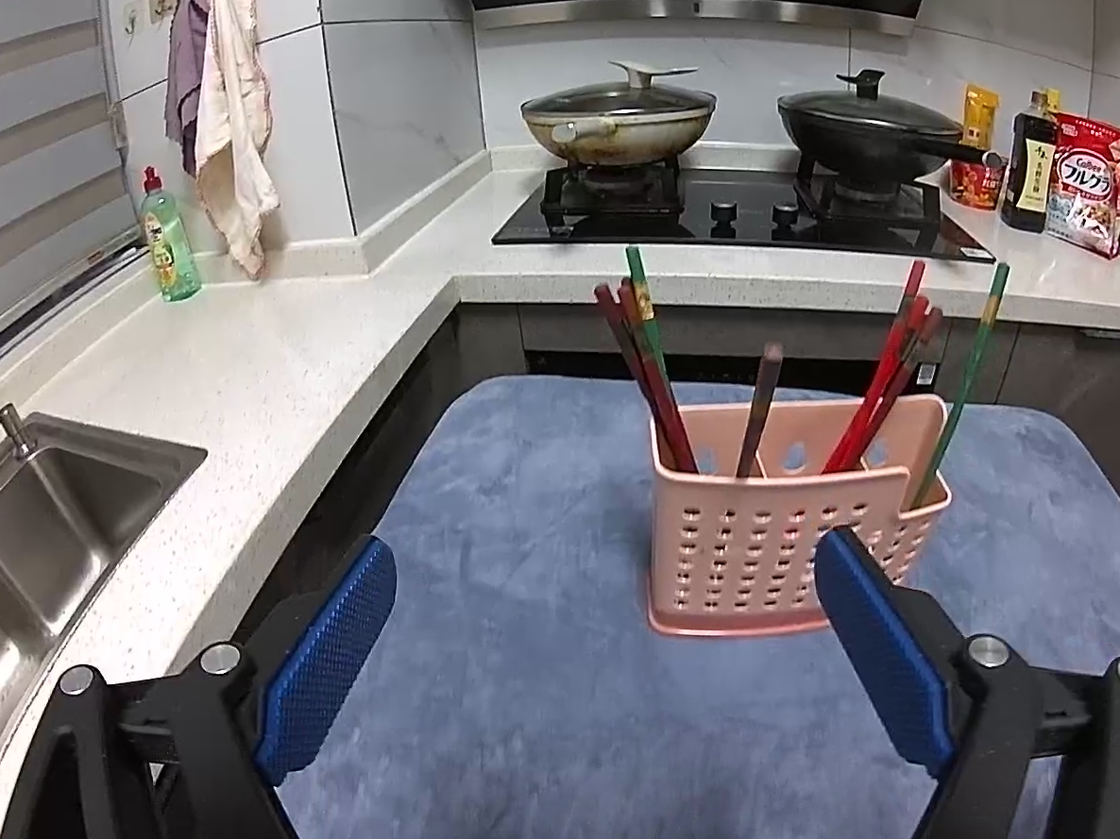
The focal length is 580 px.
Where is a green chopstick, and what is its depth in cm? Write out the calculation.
Position in the image: (633, 255)
Endpoints: (631, 245), (661, 372)
Span in pixels = √((661 − 631)² + (372 − 245)²) = 130 px
Real span ≈ 6.9 cm
Depth = focal length × real span / span in pixels = 580 × 6.9 / 130 = 30.8 cm
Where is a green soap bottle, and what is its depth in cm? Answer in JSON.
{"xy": [165, 238], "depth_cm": 71.1}
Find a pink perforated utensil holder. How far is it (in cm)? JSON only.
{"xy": [732, 545], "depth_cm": 30.6}
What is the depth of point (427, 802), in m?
0.255
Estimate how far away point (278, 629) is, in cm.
7.6
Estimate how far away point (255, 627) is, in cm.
36.6
